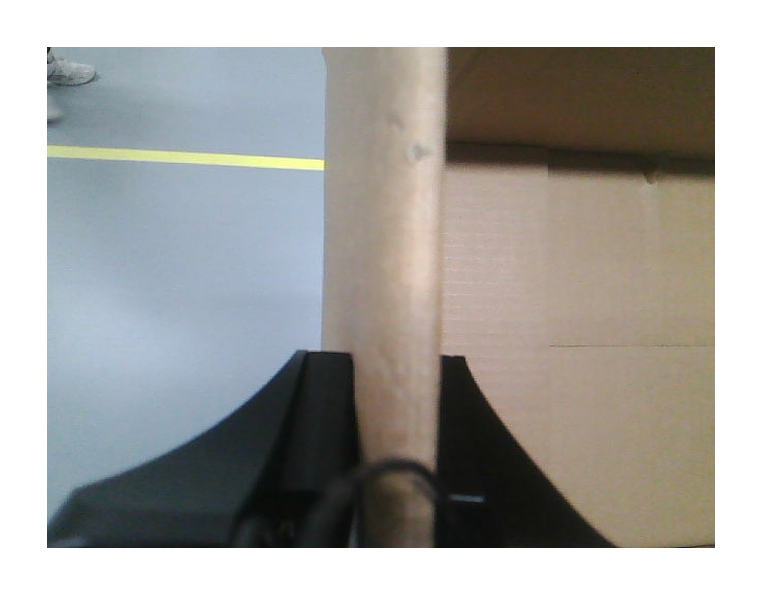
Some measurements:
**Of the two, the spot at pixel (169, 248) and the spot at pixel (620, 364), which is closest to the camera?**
spot at pixel (620, 364)

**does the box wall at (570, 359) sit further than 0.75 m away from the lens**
No

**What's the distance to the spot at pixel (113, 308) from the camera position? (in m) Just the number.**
1.359

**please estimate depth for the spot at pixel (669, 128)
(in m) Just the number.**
0.304

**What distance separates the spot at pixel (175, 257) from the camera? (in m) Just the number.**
1.420

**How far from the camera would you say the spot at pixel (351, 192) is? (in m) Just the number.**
0.126

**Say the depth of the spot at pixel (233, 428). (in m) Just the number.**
0.081

